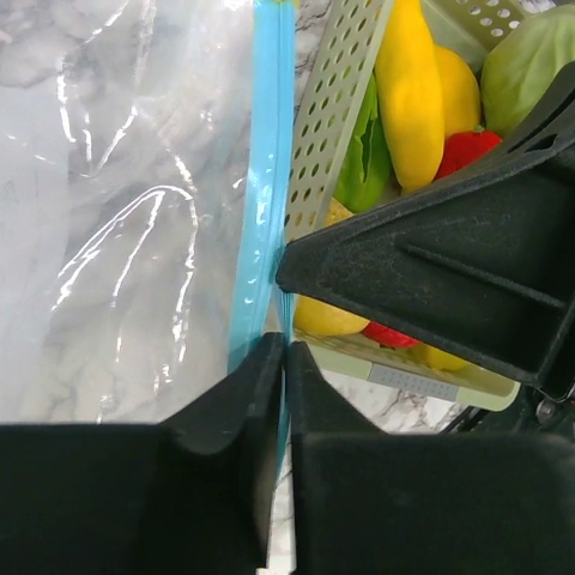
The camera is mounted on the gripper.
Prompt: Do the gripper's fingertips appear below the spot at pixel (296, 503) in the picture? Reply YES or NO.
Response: NO

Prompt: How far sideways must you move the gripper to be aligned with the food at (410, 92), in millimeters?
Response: right by 69

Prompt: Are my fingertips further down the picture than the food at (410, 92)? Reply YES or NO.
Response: YES

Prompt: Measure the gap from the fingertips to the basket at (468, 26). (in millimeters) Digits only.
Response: 343

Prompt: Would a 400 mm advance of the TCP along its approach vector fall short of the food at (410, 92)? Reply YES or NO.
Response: NO

